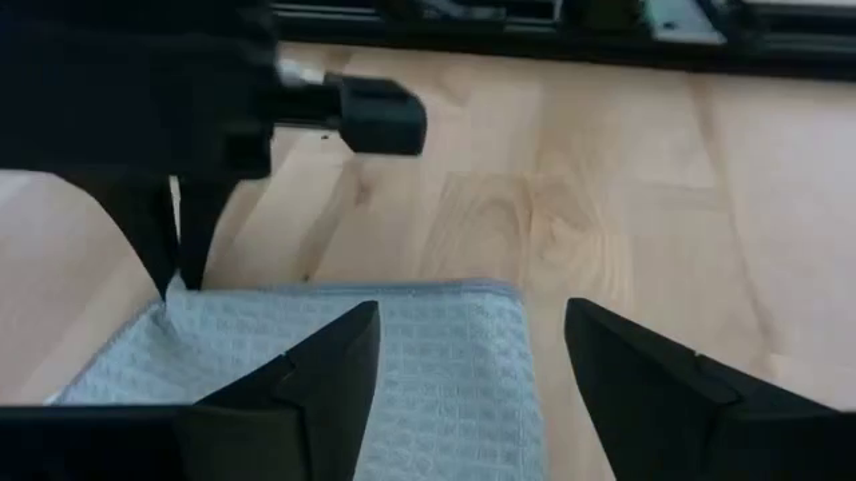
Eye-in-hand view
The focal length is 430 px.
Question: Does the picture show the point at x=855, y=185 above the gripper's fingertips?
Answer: Yes.

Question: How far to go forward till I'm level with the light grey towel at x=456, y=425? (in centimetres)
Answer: The light grey towel at x=456, y=425 is 2.4 cm ahead.

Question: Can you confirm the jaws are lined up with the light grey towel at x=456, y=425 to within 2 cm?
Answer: No

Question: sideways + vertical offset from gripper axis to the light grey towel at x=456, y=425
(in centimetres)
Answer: Shift 0.1 cm to the left and 5.9 cm down.

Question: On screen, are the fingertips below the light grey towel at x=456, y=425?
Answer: No.

